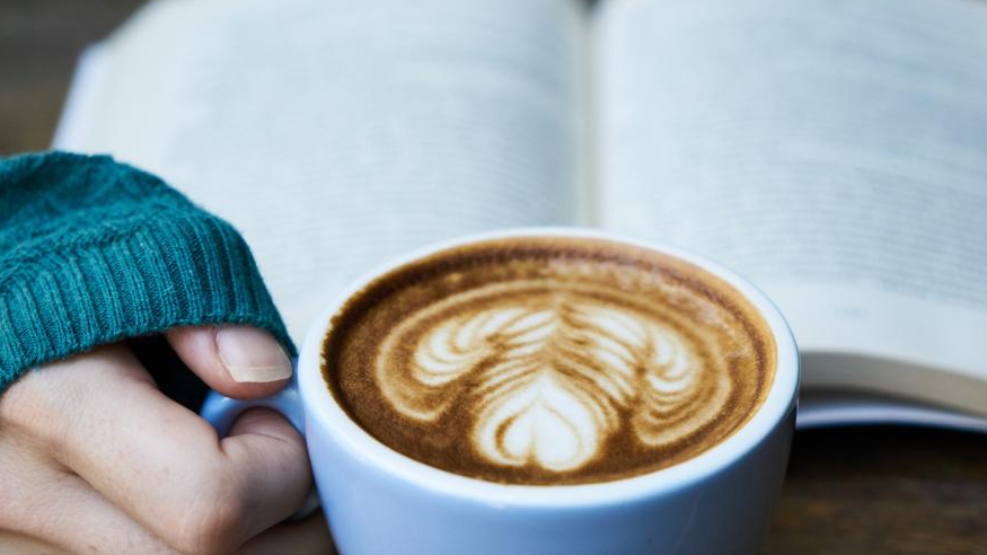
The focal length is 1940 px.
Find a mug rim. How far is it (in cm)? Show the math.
Pixel: (583, 489)
Endpoints: (302, 396), (799, 387)
Size in the image = sqrt((799 - 302)^2 + (396 - 387)^2) = 497 px
Real size: about 9.3 cm
Depth = focal length * real size / size in the image = 1940 * 9.3 / 497 = 36.3 cm
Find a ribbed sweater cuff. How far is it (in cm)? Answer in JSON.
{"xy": [31, 338], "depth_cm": 38.8}
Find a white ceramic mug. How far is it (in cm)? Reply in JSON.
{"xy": [544, 553], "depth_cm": 35.5}
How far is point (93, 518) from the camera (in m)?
0.40
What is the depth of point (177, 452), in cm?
37.7
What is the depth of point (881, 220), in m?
0.53
